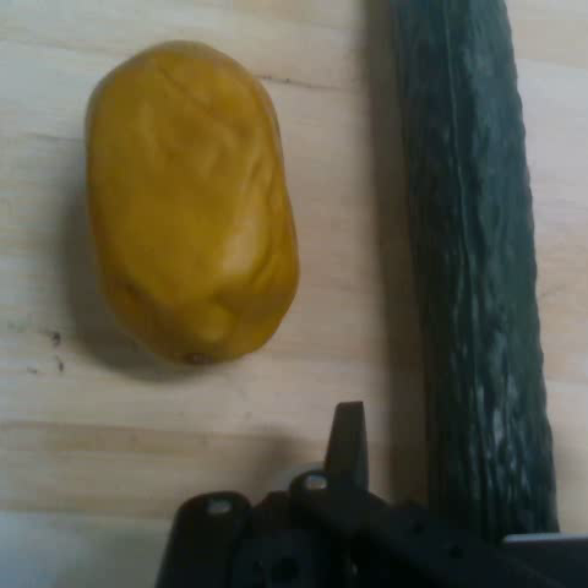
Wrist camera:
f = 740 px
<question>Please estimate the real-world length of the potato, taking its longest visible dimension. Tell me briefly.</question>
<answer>Best guess, 8.4 centimeters.</answer>
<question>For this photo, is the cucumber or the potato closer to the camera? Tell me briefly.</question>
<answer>I'd say the potato.</answer>
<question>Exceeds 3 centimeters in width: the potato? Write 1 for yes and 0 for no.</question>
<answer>1</answer>
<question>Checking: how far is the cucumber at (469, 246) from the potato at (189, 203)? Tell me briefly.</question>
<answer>Close to 7.7 centimeters.</answer>
